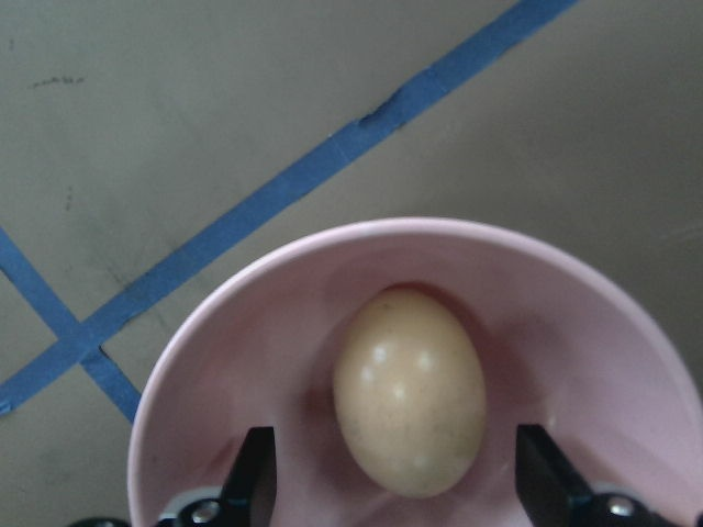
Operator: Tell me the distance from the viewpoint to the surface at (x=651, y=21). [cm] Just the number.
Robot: 14.6
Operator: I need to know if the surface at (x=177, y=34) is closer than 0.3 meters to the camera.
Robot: Yes
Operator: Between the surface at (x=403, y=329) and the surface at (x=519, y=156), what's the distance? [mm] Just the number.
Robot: 64
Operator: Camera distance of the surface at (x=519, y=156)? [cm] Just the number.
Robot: 15.4
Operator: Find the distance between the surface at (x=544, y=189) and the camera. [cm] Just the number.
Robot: 15.5
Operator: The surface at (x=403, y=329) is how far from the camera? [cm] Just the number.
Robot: 14.0
